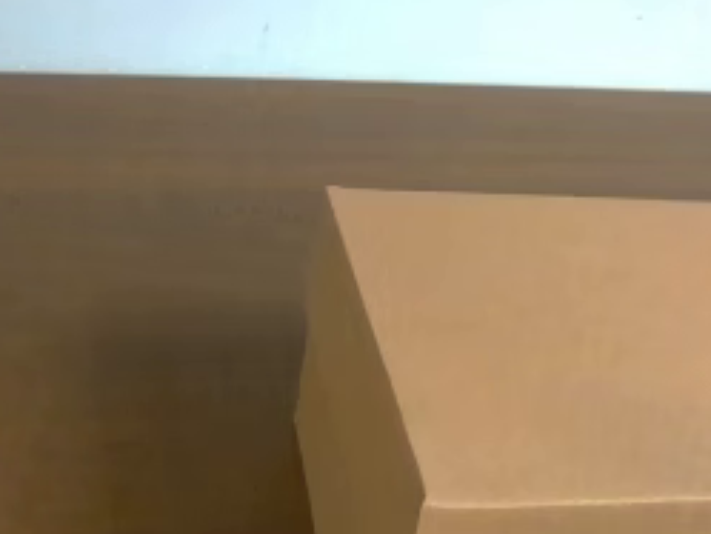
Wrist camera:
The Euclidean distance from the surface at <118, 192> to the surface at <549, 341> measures 29.6 centimeters.
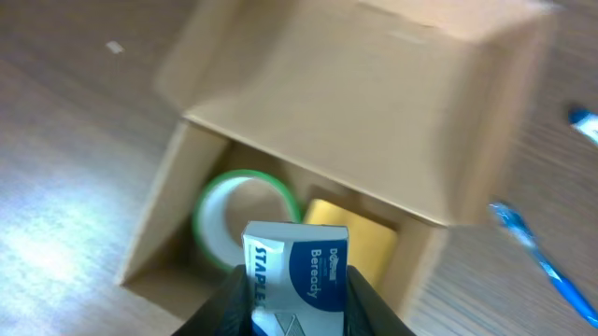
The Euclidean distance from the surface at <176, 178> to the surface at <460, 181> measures 19.9 centimeters.
